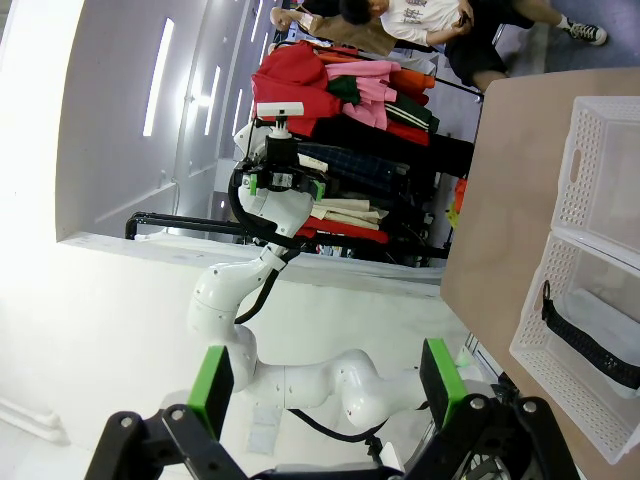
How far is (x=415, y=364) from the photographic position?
6.773 ft

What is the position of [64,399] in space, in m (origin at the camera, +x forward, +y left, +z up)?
(1.945, 1.842, -1.081)

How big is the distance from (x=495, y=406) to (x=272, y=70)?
178.8 cm

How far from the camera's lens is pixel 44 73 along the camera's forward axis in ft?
4.537

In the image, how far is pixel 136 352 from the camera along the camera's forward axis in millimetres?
1881

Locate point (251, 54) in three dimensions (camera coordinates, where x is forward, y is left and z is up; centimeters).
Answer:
(547.3, 122.6, 326.3)

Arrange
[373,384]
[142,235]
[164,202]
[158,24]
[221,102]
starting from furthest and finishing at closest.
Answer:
[221,102] → [164,202] → [158,24] → [142,235] → [373,384]

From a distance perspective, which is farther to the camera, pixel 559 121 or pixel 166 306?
pixel 166 306

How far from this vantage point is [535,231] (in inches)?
23.74

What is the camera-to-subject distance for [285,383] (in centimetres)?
79.7

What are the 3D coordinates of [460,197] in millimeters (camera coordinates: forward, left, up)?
(1918, -762, 278)

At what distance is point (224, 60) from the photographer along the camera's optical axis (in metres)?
4.542

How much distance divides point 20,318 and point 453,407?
8.661 ft

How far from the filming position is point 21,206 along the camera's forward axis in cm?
156.7

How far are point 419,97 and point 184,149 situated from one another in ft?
9.806

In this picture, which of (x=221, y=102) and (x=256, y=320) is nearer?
(x=256, y=320)

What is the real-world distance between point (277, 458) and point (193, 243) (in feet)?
4.992

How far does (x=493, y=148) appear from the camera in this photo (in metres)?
0.766

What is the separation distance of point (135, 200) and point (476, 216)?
2.832 metres

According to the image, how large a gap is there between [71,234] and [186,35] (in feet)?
7.783

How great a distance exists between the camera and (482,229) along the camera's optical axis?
78.9 centimetres

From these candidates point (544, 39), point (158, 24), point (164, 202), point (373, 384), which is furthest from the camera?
point (164, 202)

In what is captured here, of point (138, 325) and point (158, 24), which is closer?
point (138, 325)
